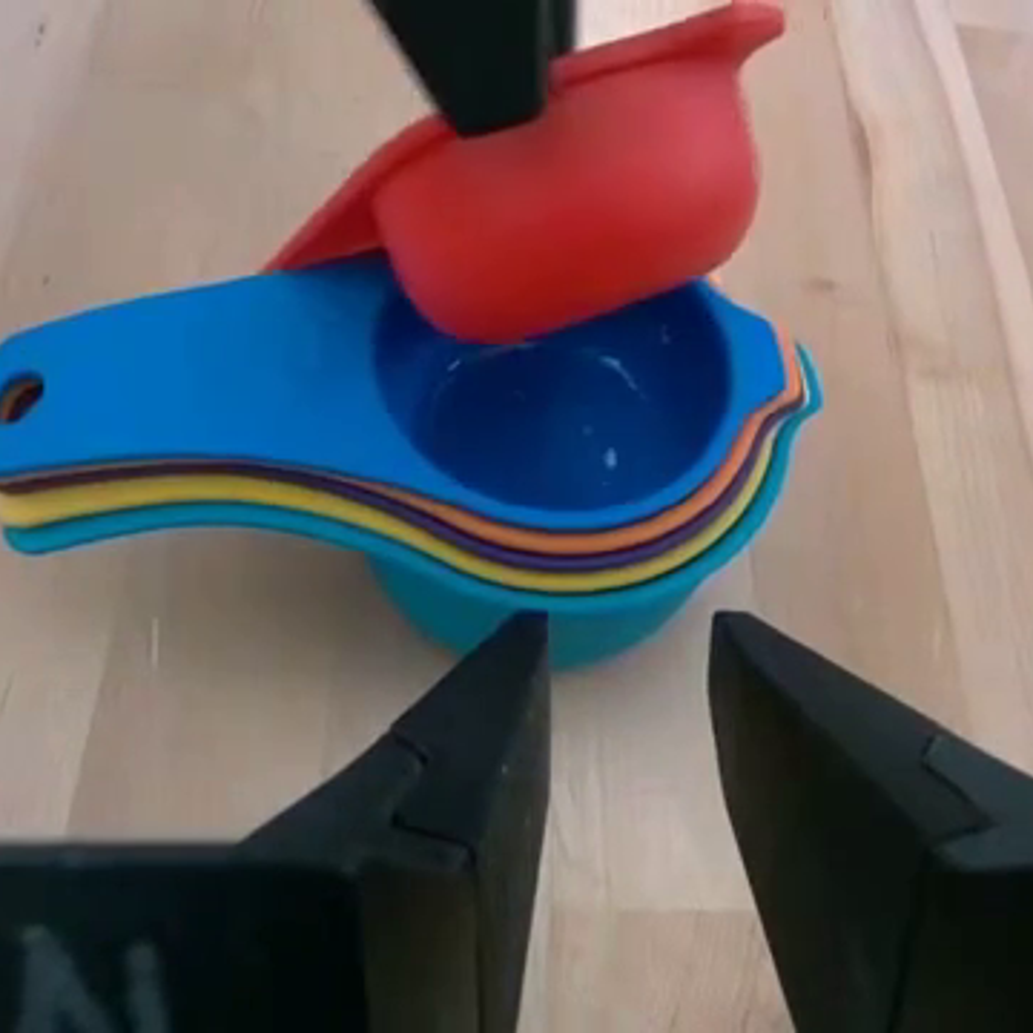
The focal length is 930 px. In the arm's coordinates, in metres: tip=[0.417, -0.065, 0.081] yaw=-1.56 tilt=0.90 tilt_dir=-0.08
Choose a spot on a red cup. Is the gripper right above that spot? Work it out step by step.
Red cup: pixel (563, 187)
Going straight down, the gripper lands at: (543, 832)
Error right in the image ≈ -0.010 m, after correcting for the viewing angle (in raw pixels, the point is right of the landing spot)
Error up in the image ≈ 0.062 m
Image right, in the arm's axes = (cos(yaw), sin(yaw)) = (cos(-1.56), sin(-1.56)) = (0.011, -1.000)
Image up, in the arm's axes = (-sin(yaw), cos(yaw)) = (1.000, 0.011)
Move = error right × image right + error up × image up = -0.010 × (0.011, -1.000) + 0.062 × (1.000, 0.011) = (0.062, 0.011) m
Goal = tip + move = (0.417, -0.065) + (0.062, 0.011) = (0.479, -0.054) m
Distance to move = √(0.062² + 0.011²) = 0.063 m
Lined up (within 0.02 m)? 0.063 ≥ 0.02, so no
